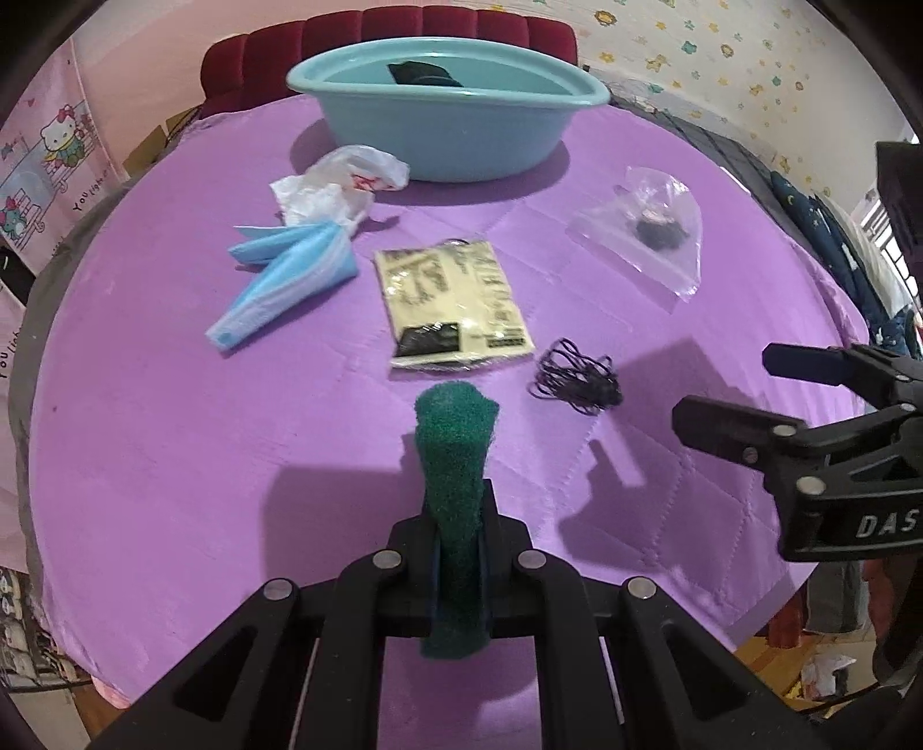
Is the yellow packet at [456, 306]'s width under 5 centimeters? No.
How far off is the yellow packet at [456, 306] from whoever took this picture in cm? 17.7 centimeters.
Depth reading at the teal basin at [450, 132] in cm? 17.8 centimeters.
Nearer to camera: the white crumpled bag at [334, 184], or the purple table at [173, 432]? The purple table.
